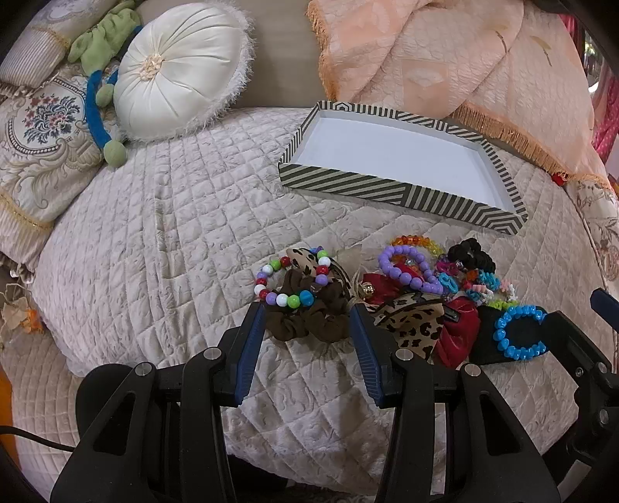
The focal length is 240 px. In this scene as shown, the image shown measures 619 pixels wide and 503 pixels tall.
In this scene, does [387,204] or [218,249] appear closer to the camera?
[218,249]

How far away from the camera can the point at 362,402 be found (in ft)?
0.492

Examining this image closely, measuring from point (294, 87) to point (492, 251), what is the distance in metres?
0.528

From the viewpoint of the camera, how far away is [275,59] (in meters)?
0.419

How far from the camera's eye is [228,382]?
6.6 cm

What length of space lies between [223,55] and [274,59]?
0.477 ft

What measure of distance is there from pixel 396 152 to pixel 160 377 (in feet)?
1.266

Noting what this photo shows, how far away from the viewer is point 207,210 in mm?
276

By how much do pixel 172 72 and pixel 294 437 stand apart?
601mm

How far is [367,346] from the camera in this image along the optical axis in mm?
86

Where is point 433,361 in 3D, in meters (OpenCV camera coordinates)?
(0.103, 0.088, 0.160)

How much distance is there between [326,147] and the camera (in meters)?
0.339

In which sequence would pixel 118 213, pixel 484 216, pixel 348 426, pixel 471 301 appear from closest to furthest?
pixel 348 426 < pixel 471 301 < pixel 484 216 < pixel 118 213

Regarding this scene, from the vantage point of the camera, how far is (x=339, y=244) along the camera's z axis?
23.5 centimetres

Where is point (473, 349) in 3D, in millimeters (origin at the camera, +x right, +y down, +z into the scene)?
(136, 78, 148)

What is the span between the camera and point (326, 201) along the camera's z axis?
0.272 m

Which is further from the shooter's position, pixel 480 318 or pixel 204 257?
pixel 204 257

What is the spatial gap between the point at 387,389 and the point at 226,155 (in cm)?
38.6

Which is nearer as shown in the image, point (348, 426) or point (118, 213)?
point (348, 426)

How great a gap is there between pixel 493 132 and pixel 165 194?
64.7cm

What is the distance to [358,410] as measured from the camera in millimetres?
147

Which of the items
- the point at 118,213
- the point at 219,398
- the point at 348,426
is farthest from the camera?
the point at 118,213

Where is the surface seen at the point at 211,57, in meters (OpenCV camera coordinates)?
(-0.184, -0.381, 0.320)
